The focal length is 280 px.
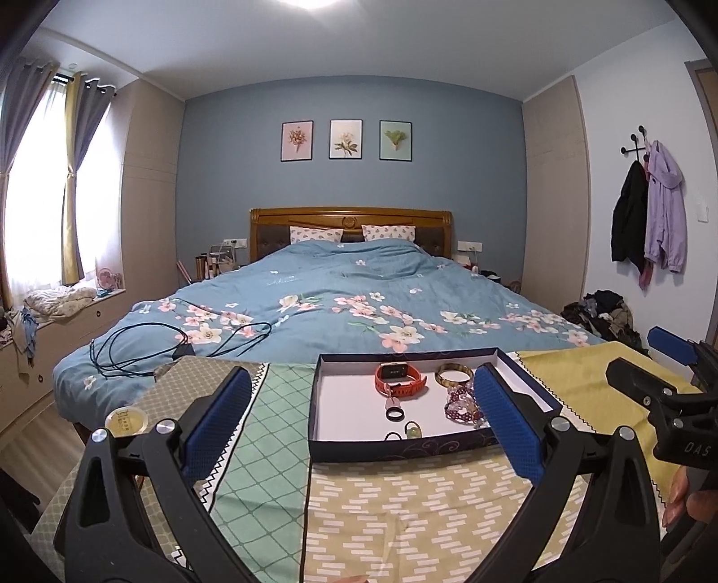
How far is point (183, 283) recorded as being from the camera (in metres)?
2.480

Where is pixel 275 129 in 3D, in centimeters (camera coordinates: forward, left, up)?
(221.3, 81.7, 150.5)

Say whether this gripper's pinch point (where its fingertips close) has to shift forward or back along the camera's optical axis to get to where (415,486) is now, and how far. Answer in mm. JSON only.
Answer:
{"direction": "forward", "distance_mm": 73}

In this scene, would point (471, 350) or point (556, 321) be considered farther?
point (556, 321)

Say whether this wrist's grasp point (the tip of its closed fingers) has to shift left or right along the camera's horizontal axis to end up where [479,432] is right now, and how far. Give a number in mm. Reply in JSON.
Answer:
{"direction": "right", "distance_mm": 121}

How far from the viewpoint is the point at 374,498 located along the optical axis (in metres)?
0.192

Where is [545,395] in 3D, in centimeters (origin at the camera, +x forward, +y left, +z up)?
(28.9, -24.3, -14.1)

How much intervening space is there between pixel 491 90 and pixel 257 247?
9.271 ft

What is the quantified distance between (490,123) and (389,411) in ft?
9.505

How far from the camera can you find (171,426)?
61mm

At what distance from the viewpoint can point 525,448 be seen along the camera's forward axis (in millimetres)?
63

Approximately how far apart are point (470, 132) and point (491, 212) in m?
0.827

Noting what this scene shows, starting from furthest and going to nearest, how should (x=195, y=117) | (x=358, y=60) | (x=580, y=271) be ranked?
(x=195, y=117) → (x=358, y=60) → (x=580, y=271)

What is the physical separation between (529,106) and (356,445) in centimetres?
318.7

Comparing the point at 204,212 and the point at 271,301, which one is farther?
the point at 204,212

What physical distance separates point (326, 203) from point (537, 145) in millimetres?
2156

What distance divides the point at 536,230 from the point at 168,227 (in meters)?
3.665

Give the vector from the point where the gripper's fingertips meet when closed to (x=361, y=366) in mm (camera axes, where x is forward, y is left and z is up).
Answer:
(277, 1, -82)

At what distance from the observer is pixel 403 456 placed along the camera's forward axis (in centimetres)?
23.7

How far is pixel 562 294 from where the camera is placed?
1.892 meters

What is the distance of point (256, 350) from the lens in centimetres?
59.5

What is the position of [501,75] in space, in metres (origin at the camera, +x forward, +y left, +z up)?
(1.716, -1.277, 1.956)

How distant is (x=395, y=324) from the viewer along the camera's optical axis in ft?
2.517

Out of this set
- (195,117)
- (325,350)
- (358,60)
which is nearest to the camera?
(325,350)

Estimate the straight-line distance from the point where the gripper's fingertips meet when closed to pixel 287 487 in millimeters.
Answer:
173

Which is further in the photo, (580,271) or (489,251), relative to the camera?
(489,251)

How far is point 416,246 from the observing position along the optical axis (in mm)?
2128
